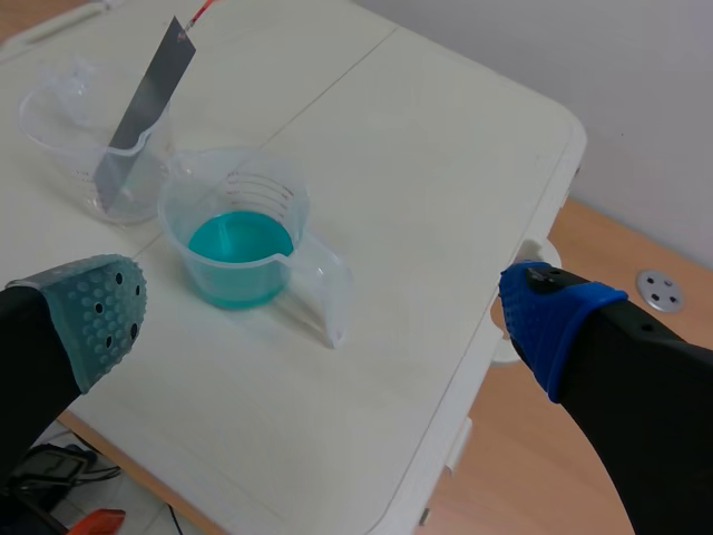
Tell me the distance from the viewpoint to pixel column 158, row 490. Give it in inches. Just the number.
10.7
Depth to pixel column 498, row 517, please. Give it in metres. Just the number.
0.437
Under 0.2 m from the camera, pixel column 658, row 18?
No.
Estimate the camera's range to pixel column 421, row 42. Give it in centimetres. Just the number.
55.1
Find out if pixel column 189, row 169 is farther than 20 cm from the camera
Yes.
